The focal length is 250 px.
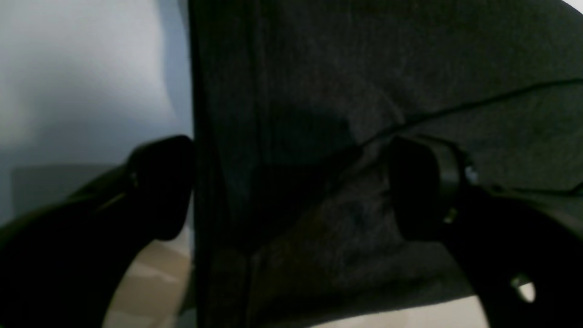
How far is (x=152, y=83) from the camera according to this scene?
0.347 ft

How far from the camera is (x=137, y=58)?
102mm

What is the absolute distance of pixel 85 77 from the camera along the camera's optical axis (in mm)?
99

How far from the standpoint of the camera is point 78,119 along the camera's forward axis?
0.101m

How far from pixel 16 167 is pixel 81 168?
23 millimetres

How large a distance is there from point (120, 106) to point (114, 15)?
3.5 cm

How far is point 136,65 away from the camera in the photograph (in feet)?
0.336

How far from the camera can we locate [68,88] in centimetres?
9.8

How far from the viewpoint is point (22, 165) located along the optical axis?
0.100 meters

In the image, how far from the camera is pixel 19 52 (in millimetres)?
90

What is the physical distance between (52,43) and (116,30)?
23 mm

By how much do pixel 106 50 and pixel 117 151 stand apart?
0.136 feet

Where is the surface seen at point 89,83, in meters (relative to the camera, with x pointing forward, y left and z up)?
(0.099, 0.084, 0.034)

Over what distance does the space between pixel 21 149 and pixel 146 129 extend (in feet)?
0.157

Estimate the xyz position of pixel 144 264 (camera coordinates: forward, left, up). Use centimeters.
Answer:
(12.0, 7.4, -4.8)

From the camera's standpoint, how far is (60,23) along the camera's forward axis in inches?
3.61

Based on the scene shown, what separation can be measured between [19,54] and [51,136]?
0.031 m

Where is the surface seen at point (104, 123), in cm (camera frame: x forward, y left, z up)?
(10.4, 8.2, 1.8)
